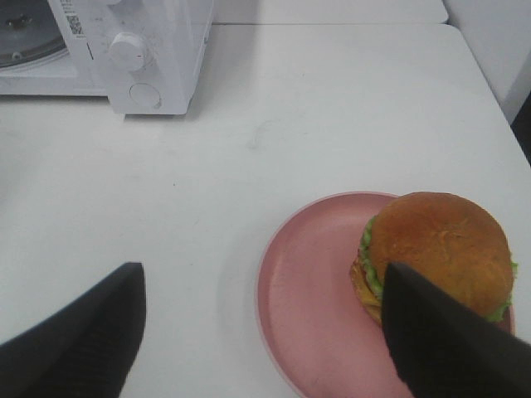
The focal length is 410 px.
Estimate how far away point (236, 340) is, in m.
0.35
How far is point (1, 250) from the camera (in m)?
0.41
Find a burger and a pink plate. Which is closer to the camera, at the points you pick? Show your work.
Burger: at (439, 251), depth ~ 28.4 cm
Pink plate: at (311, 299), depth ~ 36.7 cm
Comparison: 28.4 < 36.7
Answer: burger
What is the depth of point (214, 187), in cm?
46.1
